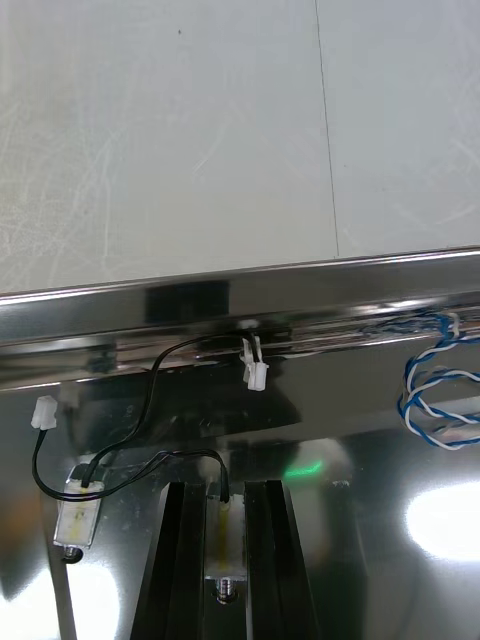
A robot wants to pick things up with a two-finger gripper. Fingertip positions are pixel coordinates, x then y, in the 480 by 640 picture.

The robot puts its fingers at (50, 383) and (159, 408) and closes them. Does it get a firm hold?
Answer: No

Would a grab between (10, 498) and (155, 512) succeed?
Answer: Yes

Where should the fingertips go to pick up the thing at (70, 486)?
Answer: [[31, 481], [141, 498]]

